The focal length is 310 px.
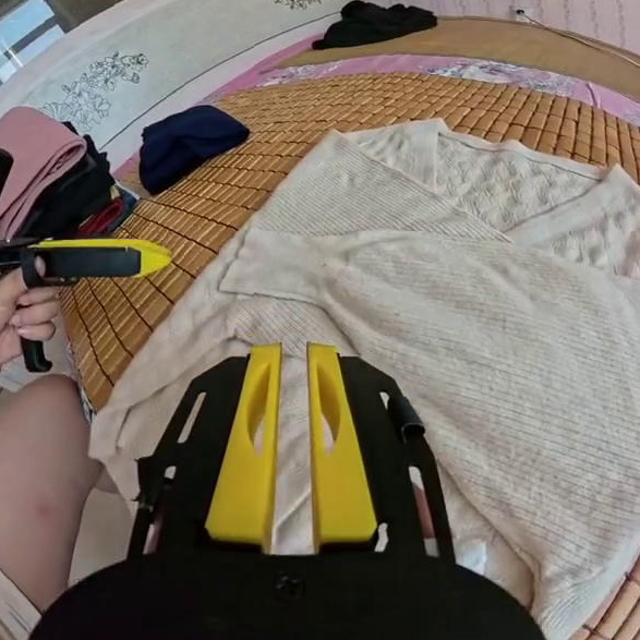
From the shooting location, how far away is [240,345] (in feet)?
0.949

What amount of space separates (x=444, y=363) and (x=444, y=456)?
2.73 inches

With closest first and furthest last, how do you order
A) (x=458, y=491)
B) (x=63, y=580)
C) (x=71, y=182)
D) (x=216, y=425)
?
(x=216, y=425) < (x=458, y=491) < (x=63, y=580) < (x=71, y=182)

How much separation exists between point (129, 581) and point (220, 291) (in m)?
0.323

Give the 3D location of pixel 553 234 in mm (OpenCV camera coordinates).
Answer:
(240, -91, 262)

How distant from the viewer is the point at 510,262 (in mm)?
261

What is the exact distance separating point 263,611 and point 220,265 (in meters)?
0.367

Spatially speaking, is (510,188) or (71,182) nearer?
(510,188)

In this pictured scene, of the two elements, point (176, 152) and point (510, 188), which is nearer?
point (510, 188)

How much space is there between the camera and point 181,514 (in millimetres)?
54

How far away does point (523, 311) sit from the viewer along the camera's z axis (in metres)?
0.230

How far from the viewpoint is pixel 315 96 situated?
25.95 inches

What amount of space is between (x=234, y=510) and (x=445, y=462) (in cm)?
17.6

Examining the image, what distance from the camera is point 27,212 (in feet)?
1.344

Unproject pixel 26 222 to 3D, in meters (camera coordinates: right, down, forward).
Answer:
(-0.583, -0.216, 0.428)

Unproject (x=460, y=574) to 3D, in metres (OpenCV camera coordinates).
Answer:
(0.028, 0.047, 0.042)

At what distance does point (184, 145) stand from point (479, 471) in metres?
0.714

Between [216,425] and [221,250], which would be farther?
[221,250]

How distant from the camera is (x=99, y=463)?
37.2cm

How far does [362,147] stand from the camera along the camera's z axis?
429 mm

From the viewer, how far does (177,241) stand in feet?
1.482

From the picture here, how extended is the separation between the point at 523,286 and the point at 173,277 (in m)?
0.418

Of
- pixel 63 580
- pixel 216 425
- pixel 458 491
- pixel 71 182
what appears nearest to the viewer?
pixel 216 425
